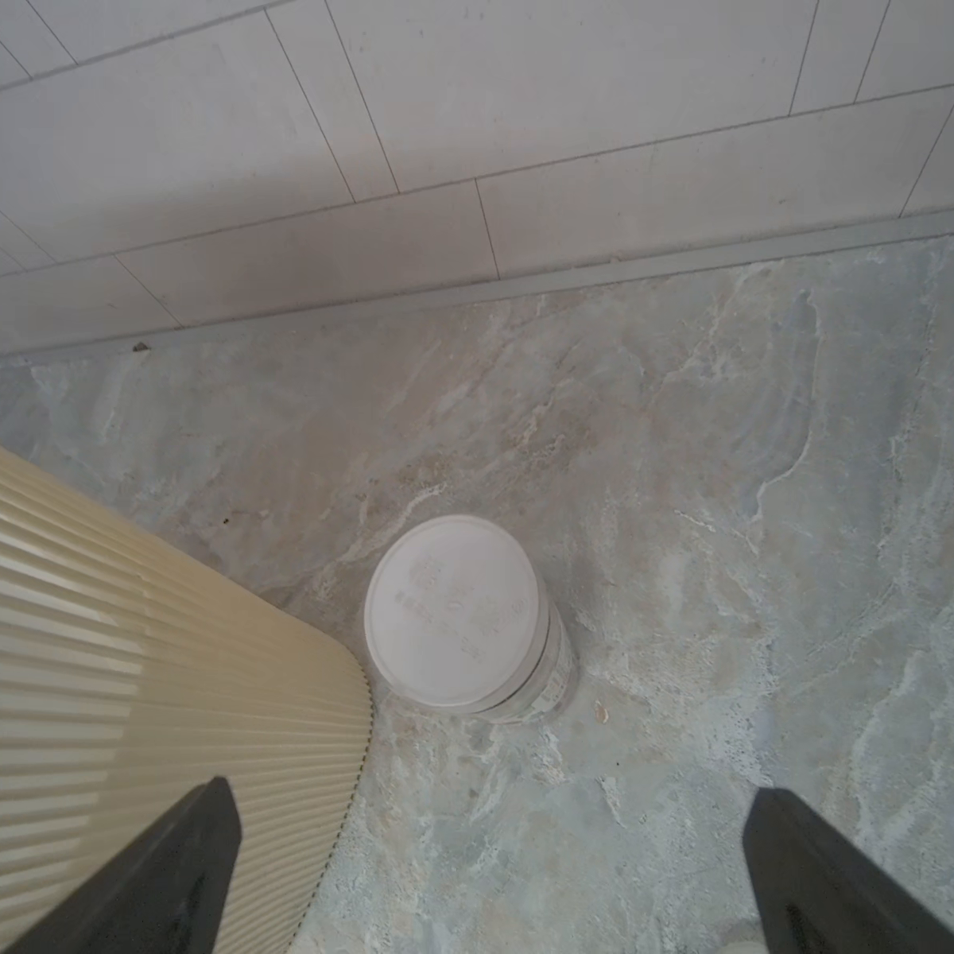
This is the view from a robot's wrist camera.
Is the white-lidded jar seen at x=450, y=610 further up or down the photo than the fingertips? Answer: Up.
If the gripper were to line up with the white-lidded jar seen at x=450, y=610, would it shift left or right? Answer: Left.
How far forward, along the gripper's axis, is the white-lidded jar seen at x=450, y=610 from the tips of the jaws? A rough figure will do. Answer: 9cm.
